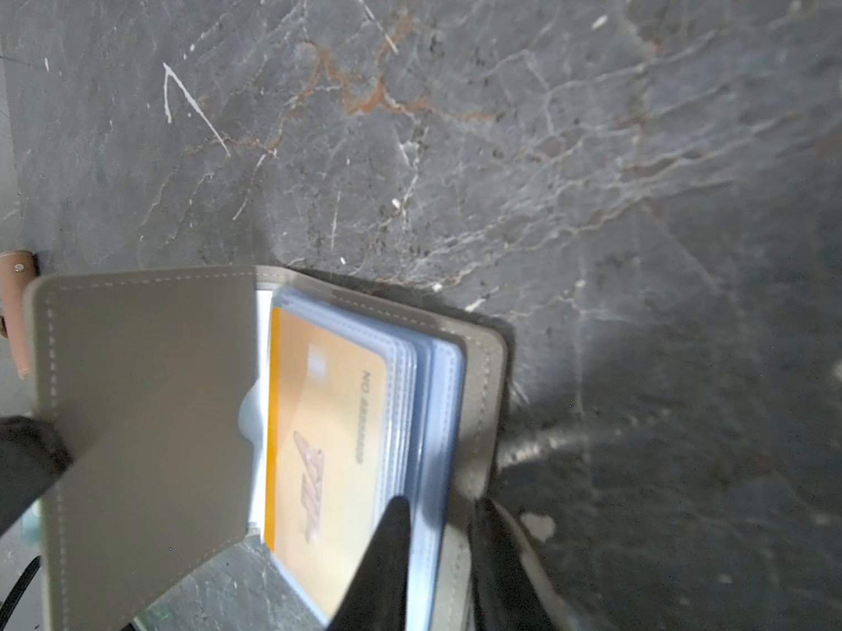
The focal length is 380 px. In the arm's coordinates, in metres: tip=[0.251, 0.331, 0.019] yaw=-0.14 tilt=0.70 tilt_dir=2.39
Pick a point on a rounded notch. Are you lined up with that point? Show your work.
Rounded notch: at (250, 423)
Where the gripper would land if lowered vertically: (454, 508)
Error right in the picture ≈ -0.088 m
Error up in the picture ≈ 0.003 m
Picture right, in the arm's axes = (cos(yaw), sin(yaw)) = (cos(-0.14), sin(-0.14)) = (0.990, -0.140)
Picture up, in the arm's axes = (-sin(yaw), cos(yaw)) = (0.140, 0.990)
Move = error right * picture right + error up * picture up = -0.088 * (0.990, -0.140) + 0.003 * (0.140, 0.990) = (-0.087, 0.015) m
Target = tip + move = (0.251, 0.331) + (-0.087, 0.015) = (0.164, 0.346) m
Length of the move = sqrt((-0.087)^2 + 0.015^2) = 0.088 m
Lined up (within 0.02 m)? 0.088 >= 0.02, so no
